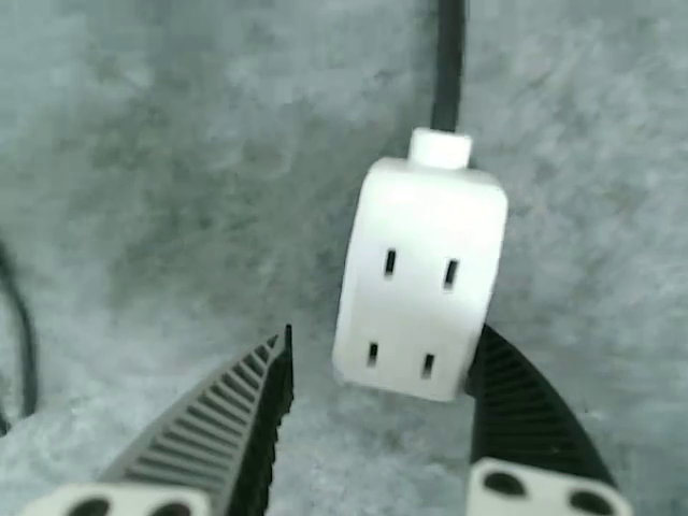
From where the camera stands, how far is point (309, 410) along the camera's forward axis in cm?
13.5

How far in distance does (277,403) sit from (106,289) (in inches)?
2.26

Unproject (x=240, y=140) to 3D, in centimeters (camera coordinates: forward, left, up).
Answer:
(11.2, 2.3, 2.7)

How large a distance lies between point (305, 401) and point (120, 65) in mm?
95

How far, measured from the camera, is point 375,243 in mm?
96

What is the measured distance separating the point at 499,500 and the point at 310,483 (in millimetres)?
85

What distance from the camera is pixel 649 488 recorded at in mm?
134

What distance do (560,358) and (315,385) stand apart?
0.210 feet

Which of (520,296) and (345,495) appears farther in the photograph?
(345,495)

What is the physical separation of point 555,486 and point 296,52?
95mm

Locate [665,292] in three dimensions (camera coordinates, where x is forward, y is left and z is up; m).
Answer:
(0.116, -0.078, -0.008)

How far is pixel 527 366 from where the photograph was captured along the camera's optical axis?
4.02 inches

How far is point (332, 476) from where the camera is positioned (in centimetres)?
14.2

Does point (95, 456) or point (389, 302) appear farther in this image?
point (95, 456)

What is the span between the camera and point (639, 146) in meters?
0.106

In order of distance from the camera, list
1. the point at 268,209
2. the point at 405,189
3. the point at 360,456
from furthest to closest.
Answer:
1. the point at 360,456
2. the point at 268,209
3. the point at 405,189

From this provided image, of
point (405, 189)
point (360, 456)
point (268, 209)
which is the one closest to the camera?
point (405, 189)

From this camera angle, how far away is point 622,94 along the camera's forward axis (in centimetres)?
10.3

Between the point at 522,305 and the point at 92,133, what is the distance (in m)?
0.111

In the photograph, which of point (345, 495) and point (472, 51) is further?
point (345, 495)

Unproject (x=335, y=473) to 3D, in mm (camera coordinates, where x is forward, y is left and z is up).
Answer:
(141, 2, -62)

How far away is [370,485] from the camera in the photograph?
14.1cm

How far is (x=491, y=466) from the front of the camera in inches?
2.99
